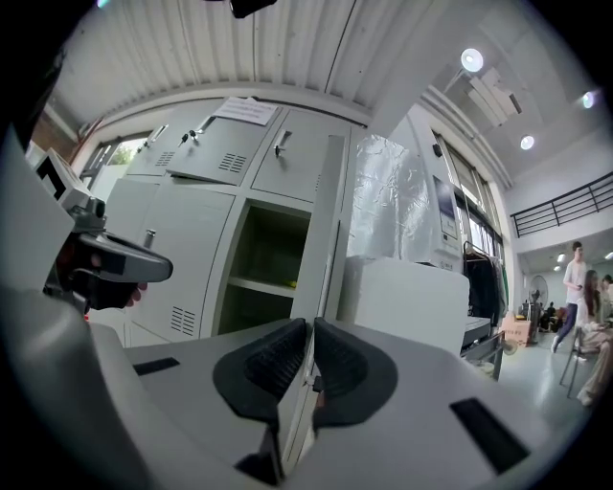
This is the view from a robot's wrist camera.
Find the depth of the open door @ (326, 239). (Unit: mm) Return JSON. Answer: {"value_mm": 127}
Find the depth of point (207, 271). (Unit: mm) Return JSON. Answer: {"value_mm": 306}
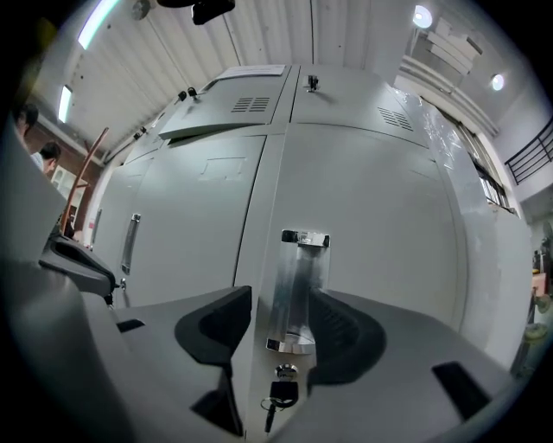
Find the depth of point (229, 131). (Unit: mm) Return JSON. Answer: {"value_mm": 193}
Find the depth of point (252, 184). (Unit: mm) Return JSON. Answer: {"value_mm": 153}
